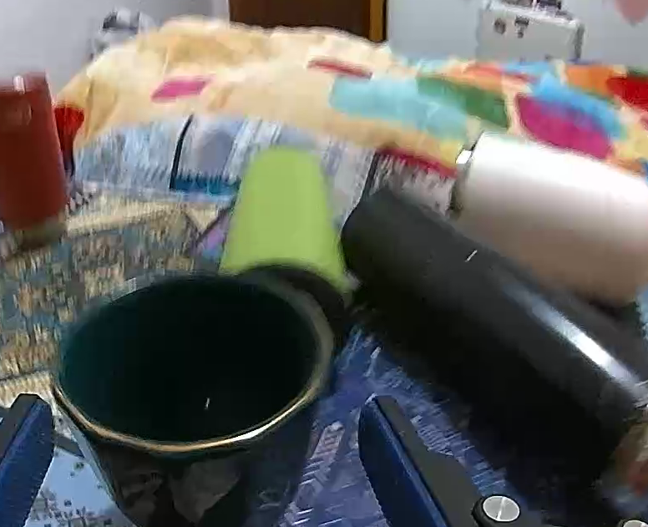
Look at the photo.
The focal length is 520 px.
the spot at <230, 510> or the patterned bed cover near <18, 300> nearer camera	The spot at <230, 510>
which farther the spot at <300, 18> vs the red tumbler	The spot at <300, 18>
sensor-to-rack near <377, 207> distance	Not in frame
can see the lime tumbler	Yes
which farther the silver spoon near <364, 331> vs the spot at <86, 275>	No silver spoon in view
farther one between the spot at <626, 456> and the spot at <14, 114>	The spot at <14, 114>
